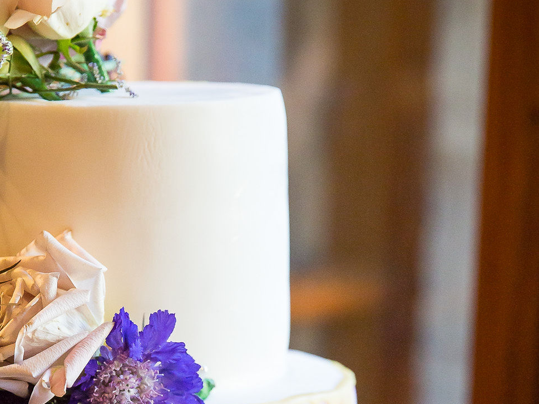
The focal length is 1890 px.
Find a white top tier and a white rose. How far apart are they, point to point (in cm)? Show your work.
White top tier: at (144, 208), depth: about 85.5 cm
White rose: at (37, 318), depth: about 81.0 cm
Difference in the image plane: about 6.9 cm
Depth difference = 85.5 - 81.0 = 4.5 cm
Straight-line distance = sqrt(difference in the image plane^2 + depth difference^2) = sqrt(6.9^2 + 4.5^2) = 8.2 cm
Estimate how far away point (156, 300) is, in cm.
86.3
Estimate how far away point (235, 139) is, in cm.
86.6
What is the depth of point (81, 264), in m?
0.827
